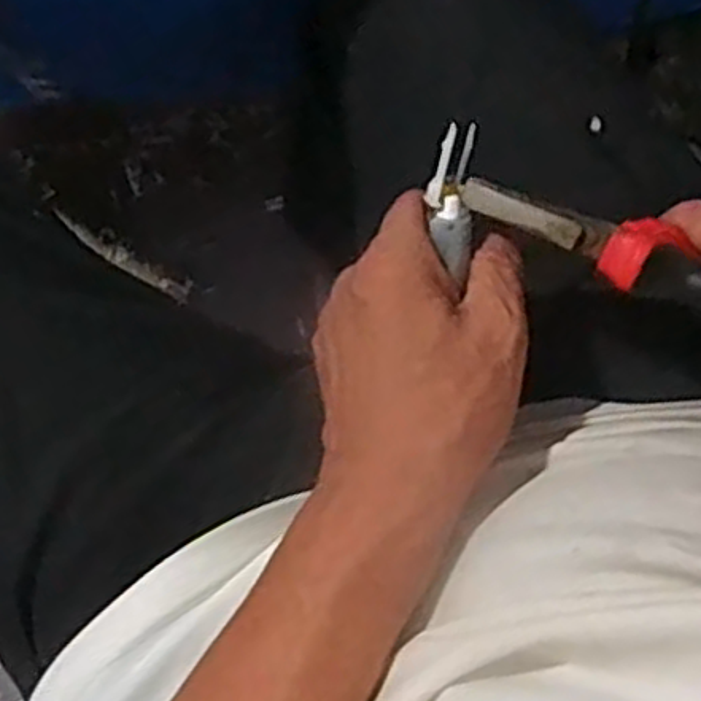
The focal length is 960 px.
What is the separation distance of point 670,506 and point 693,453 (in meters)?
0.034

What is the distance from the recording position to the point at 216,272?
0.983 meters

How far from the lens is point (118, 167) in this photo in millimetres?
982

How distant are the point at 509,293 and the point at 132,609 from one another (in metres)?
0.197

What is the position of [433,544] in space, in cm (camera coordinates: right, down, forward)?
(2.6, 6.3, 31.9)

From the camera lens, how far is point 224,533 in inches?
15.10

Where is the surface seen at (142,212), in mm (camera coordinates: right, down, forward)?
(-216, -143, 974)

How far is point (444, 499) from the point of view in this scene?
31.9 cm

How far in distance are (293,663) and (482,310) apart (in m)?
0.132

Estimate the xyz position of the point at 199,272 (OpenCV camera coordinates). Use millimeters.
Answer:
(-157, -81, 983)

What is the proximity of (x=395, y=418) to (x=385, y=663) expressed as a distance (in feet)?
0.253

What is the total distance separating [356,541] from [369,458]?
3.0cm

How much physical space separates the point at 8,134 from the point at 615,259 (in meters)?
0.812

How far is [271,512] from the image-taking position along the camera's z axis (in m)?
0.383

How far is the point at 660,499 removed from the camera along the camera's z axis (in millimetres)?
323

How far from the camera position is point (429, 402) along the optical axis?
0.321 meters

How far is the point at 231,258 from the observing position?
97.4cm

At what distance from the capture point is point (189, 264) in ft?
3.221
